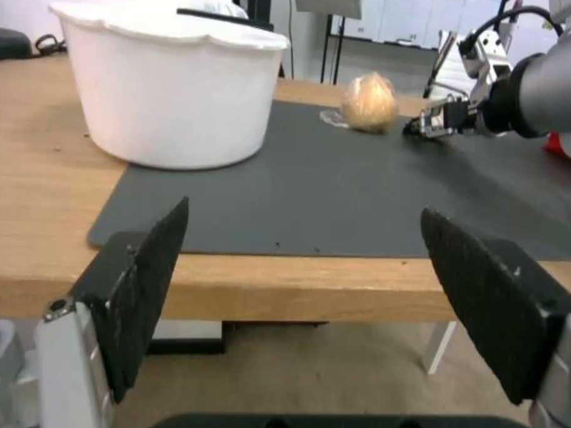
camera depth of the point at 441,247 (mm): 112
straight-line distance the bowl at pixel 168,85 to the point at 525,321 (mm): 262
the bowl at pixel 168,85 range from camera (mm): 257
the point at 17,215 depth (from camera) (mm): 219
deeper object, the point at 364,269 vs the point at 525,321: point at 364,269
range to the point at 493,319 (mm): 87
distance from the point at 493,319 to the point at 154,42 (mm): 256
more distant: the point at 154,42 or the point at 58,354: point at 154,42
